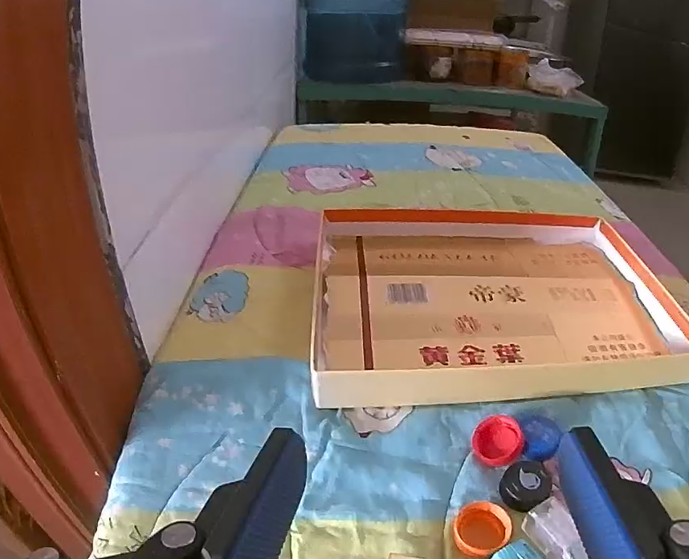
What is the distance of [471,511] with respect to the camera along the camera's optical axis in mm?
235

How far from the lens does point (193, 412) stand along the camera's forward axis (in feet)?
1.01

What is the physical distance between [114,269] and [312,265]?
0.20 meters

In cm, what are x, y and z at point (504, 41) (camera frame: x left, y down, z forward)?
(-39.8, -64.3, 115.3)

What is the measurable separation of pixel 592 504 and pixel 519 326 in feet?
0.99

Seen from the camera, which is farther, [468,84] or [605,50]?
[605,50]

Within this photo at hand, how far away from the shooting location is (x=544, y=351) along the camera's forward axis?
0.35 metres

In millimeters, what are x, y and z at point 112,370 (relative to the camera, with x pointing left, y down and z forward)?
(157, 57, 298)

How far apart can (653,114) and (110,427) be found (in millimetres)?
2451

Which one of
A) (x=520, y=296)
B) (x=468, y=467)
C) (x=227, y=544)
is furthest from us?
(x=520, y=296)

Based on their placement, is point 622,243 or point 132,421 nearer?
point 132,421

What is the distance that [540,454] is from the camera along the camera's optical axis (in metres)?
0.27

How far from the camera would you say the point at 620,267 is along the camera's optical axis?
17.28 inches

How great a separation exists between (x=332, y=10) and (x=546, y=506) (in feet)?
3.87

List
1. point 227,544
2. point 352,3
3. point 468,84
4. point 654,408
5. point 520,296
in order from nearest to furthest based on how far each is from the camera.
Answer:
1. point 227,544
2. point 654,408
3. point 520,296
4. point 352,3
5. point 468,84

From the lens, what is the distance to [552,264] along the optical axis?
0.45 m

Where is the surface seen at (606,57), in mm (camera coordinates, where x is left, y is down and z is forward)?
(-1107, -1014, 1797)

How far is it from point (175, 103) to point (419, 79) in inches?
37.63

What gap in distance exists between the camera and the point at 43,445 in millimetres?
269

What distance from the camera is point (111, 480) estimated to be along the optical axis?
28.5 cm

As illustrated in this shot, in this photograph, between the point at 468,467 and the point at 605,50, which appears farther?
the point at 605,50

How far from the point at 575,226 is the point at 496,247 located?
9.7 cm

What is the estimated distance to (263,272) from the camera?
0.45 metres
